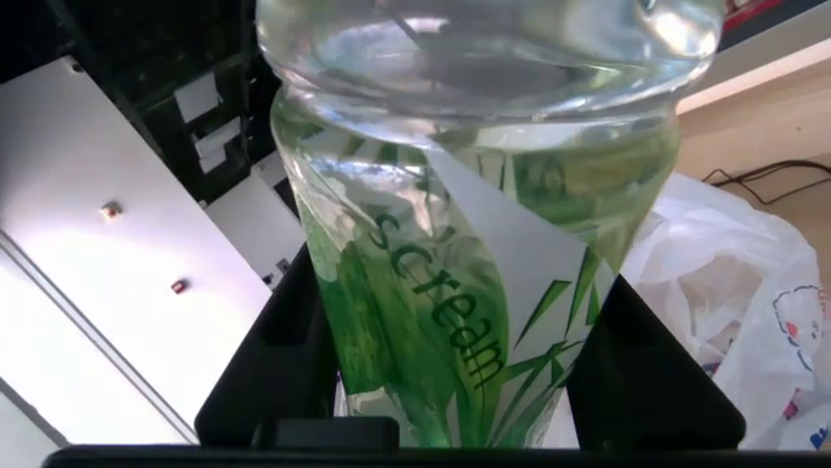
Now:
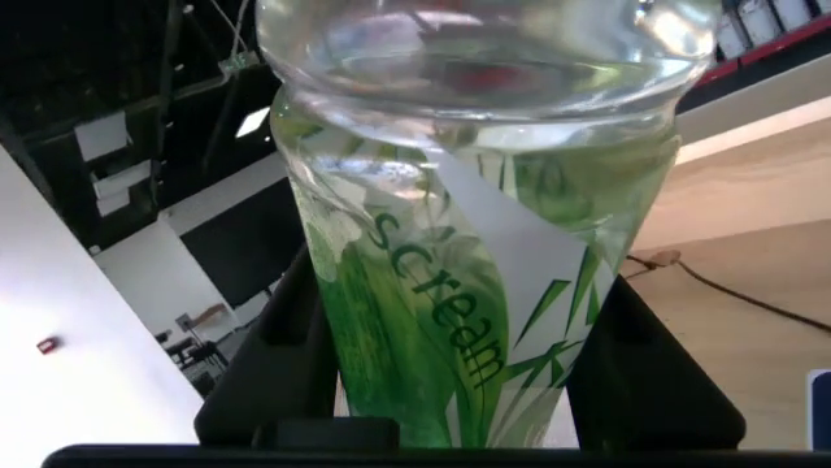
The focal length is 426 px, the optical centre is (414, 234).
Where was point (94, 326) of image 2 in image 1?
[212, 271]
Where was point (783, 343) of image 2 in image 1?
out of view
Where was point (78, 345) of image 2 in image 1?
[203, 287]
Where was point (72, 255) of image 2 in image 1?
[186, 209]
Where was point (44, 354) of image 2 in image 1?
[177, 294]
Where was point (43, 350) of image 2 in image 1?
[176, 290]
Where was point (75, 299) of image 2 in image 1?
[194, 248]
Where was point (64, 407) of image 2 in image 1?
[198, 339]
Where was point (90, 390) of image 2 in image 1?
[216, 326]
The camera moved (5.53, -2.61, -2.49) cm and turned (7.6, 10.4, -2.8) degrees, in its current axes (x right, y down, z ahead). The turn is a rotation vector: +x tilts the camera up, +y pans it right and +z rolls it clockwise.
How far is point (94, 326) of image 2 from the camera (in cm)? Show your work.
Same point in image 1: (212, 271)
Lens distortion: small
With the camera's turn undone = (212, 271) rotated by (-7.6, -10.4, 2.8) degrees = (98, 323)
Shift in x = 98 - 94 = 4 px, too small to triangulate
Estimated depth ≈ 287.2 cm
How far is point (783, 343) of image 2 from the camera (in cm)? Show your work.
Same point in image 1: out of view, so can't triangulate
Estimated depth ≈ 37.3 cm
